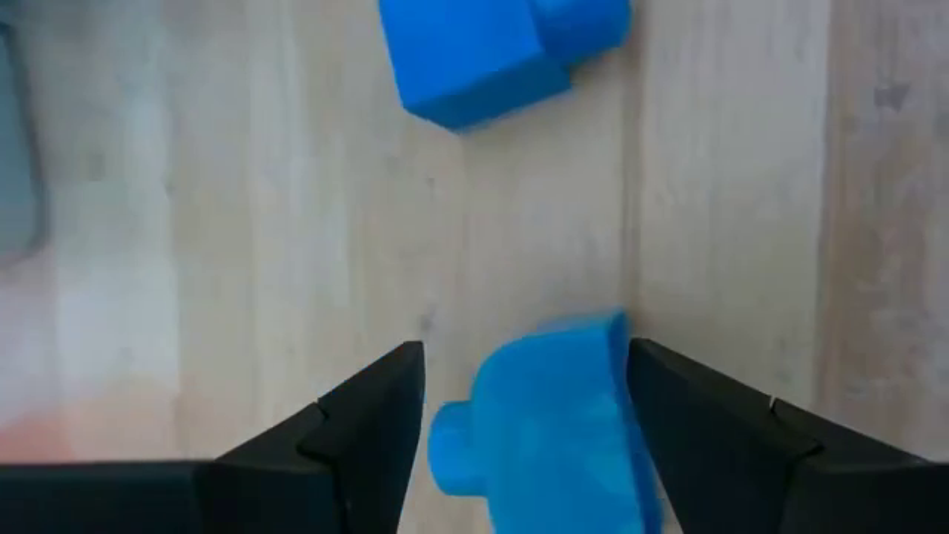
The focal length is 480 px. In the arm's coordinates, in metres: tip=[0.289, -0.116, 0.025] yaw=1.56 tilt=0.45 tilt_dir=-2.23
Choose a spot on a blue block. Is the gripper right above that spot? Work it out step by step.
Blue block: at (556, 423)
Spot straight below the gripper: (522, 355)
Error right in the picture ~ 0.009 m
Error up in the picture ~ -0.013 m
Picture right, in the arm's axes = (cos(yaw), sin(yaw)) = (cos(1.56), sin(1.56)) = (0.011, 1.000)
Picture up, in the arm's axes = (-sin(yaw), cos(yaw)) = (-1.000, 0.011)
Move = error right * picture right + error up * picture up = 0.009 * (0.011, 1.000) + (-0.013) * (-1.000, 0.011) = (0.013, 0.009) m
New position = tip + move = (0.289, -0.116) + (0.013, 0.009) = (0.302, -0.107) m
Length of the move = sqrt(0.013**2 + 0.009**2) = 0.016 m
Lined up (within 0.02 m)? 0.016 < 0.02, so yes
